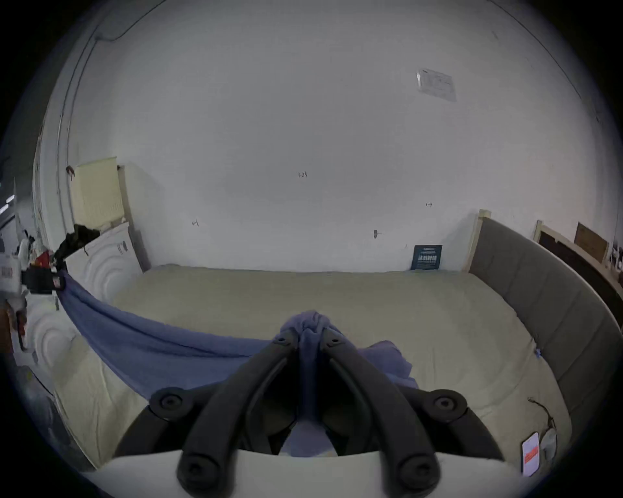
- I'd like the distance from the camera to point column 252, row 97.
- 25.1 in
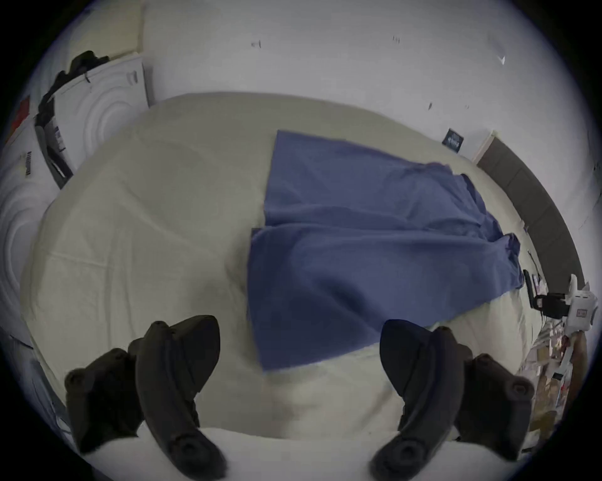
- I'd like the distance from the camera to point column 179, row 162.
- 9.1 in
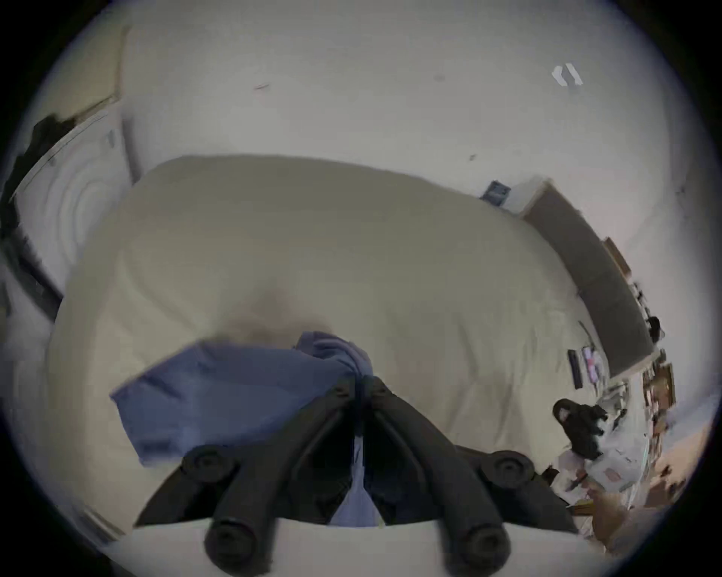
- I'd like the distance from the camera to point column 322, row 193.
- 23.0 in
